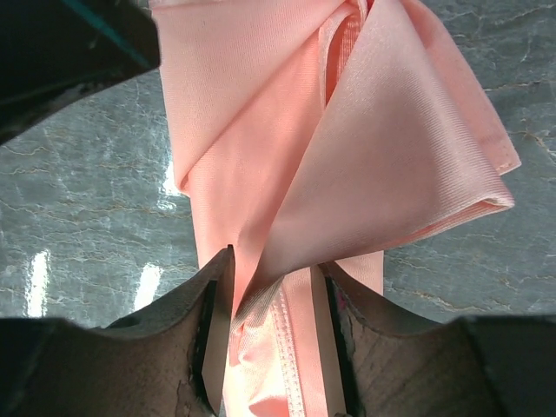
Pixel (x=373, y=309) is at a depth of 8cm.
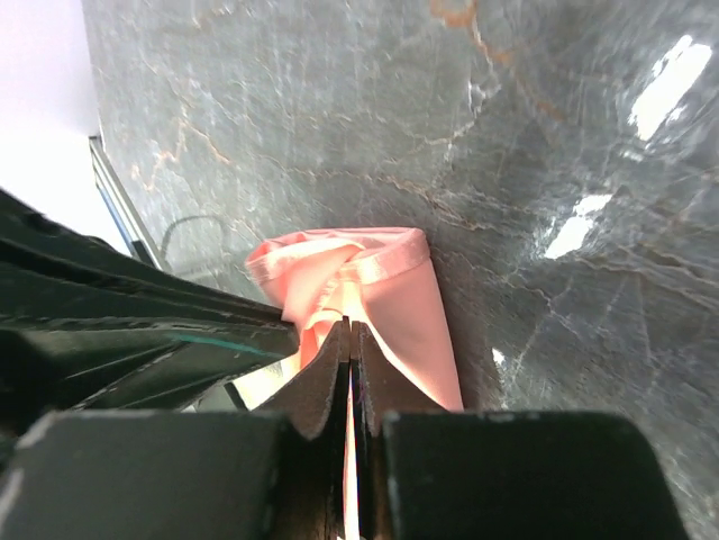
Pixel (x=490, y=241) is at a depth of 12cm.
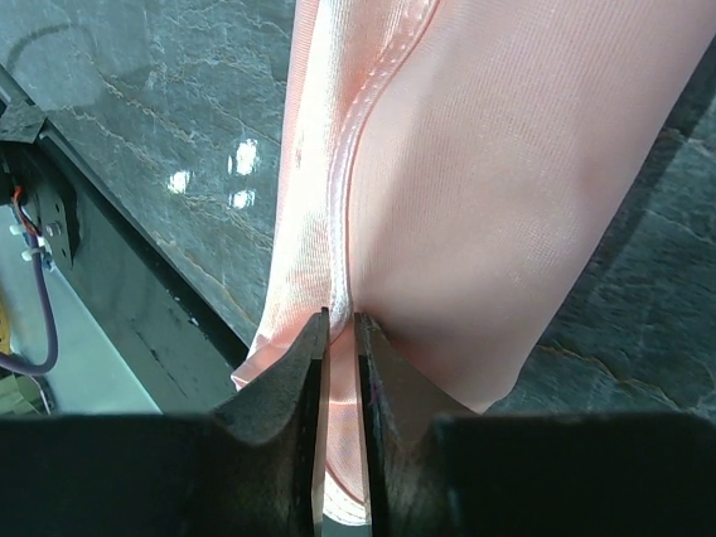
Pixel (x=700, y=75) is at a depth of 8cm.
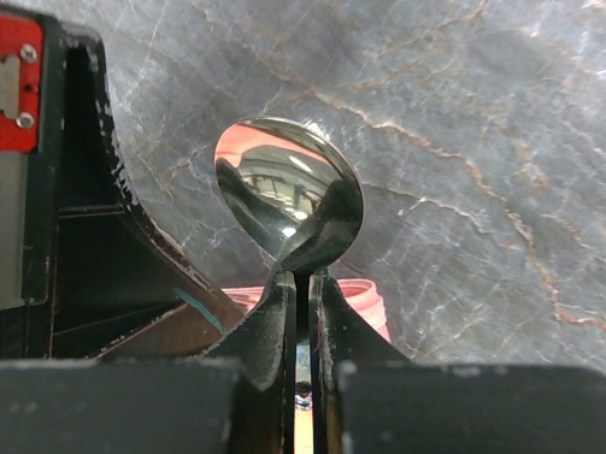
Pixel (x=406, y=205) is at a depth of 18cm.
